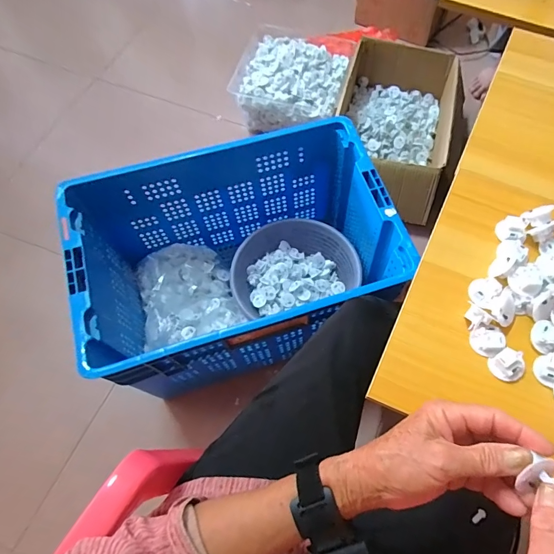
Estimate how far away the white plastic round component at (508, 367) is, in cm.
36.4
